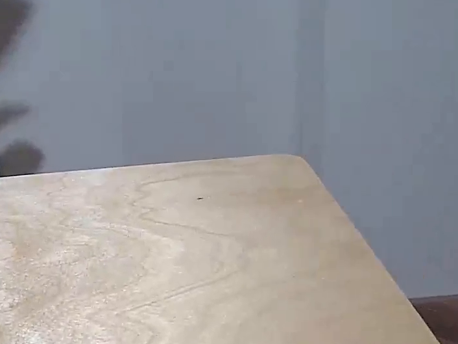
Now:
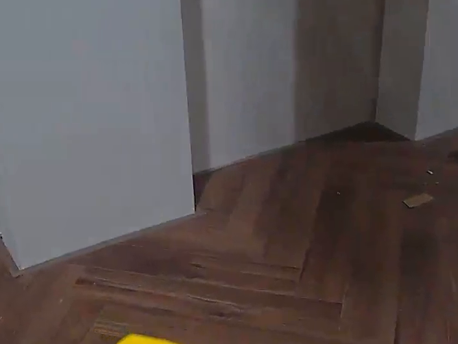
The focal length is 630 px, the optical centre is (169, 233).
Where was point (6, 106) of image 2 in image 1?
[342, 153]
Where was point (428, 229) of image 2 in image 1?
out of view
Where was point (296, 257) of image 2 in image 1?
out of view
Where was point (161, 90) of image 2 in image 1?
out of view
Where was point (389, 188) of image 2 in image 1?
out of view
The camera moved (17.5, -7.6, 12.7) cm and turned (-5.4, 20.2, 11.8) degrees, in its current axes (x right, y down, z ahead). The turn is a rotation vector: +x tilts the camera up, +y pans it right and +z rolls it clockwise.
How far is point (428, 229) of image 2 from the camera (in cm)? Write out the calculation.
Same point in image 1: out of view, so can't triangulate
Depth ≈ 154.0 cm
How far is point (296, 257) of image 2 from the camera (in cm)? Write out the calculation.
Same point in image 1: out of view, so can't triangulate
Depth ≈ 149.5 cm
